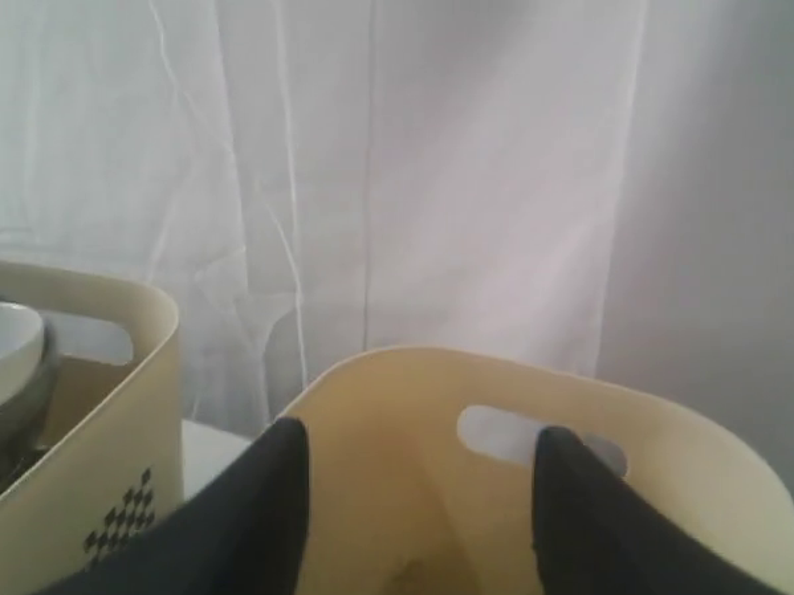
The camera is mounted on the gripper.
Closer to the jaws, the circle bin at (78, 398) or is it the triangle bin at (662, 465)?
The triangle bin.

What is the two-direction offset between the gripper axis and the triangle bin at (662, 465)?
Right 4.0 inches and down 3.6 inches.

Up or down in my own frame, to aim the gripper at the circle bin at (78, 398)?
Down.

